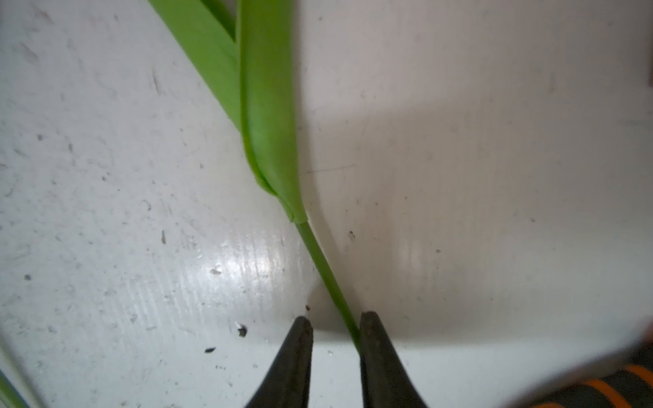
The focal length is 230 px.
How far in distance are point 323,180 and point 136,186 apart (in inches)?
2.83

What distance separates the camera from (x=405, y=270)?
3.85 inches

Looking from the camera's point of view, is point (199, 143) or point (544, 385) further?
point (544, 385)

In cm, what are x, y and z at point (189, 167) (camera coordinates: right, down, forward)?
(-5.3, -1.1, 8.6)

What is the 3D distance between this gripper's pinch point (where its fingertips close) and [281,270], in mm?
32

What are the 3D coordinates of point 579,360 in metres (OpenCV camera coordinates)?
(0.116, 0.071, 0.107)

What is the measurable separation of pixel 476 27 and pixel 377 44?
3.4 cm

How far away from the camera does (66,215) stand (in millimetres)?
90

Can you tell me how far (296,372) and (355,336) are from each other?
1.50 inches

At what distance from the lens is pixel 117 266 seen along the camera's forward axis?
9.5 centimetres

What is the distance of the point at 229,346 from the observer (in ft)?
0.346

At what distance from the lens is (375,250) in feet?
0.315

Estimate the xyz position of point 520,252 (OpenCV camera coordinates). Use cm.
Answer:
(7.9, 2.1, 9.5)

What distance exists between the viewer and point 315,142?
8.5 centimetres

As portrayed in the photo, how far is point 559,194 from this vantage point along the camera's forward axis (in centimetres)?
9.0

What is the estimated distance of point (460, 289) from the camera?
3.92 inches

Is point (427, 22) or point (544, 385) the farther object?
point (544, 385)

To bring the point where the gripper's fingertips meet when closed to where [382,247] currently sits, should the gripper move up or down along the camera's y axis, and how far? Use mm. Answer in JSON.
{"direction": "up", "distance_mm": 32}

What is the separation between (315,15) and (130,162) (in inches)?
3.27

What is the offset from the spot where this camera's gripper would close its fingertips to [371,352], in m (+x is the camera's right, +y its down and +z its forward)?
(0.013, -0.003, -0.018)

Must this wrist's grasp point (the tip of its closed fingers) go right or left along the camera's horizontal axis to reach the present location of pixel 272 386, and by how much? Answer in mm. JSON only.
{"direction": "left", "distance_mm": 18}

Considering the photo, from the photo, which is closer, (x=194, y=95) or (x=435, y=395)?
(x=194, y=95)

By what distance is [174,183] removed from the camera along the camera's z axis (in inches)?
3.43

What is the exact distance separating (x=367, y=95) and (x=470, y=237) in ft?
0.221

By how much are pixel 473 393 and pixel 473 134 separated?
0.115m
